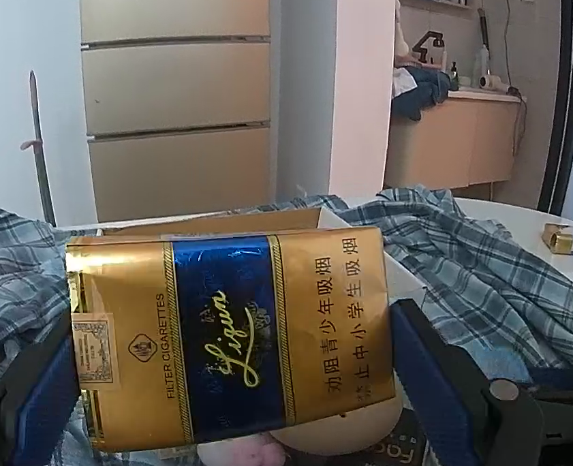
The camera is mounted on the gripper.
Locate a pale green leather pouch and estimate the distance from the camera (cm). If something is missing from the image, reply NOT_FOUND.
NOT_FOUND
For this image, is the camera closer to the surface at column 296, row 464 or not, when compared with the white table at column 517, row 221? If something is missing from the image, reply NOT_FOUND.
Yes.
